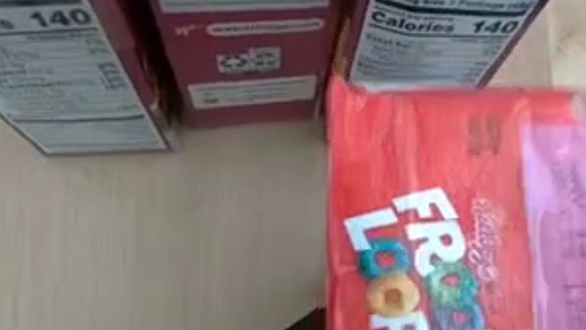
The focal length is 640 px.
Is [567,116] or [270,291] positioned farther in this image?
[270,291]

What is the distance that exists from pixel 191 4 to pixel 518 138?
8.1 centimetres

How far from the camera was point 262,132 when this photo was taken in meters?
0.225

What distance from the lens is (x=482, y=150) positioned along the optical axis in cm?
9.6

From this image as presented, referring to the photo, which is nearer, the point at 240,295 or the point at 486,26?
the point at 486,26

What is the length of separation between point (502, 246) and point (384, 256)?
18mm

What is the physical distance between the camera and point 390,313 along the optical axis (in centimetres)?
8.9

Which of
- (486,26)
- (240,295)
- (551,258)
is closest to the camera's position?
(551,258)

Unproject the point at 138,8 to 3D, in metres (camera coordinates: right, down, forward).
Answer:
(-0.033, -0.034, 0.151)

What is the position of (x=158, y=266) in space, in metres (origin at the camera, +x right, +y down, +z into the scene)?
(-0.043, 0.034, 0.216)

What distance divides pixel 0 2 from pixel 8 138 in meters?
0.104

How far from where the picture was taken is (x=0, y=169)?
22.3cm

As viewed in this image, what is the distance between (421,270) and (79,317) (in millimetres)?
153

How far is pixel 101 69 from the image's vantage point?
15.9 centimetres

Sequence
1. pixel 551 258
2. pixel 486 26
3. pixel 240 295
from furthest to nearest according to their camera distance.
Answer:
pixel 240 295 → pixel 486 26 → pixel 551 258

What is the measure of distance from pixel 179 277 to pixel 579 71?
201 millimetres

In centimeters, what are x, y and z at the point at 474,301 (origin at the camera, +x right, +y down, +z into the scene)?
(2.6, 2.0, 8.8)

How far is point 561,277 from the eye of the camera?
0.089 m

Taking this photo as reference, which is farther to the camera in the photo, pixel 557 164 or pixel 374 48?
pixel 374 48

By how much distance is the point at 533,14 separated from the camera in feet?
0.452

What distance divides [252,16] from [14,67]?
53 mm

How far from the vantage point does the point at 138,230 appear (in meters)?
0.219

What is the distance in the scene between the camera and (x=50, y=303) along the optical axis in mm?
213
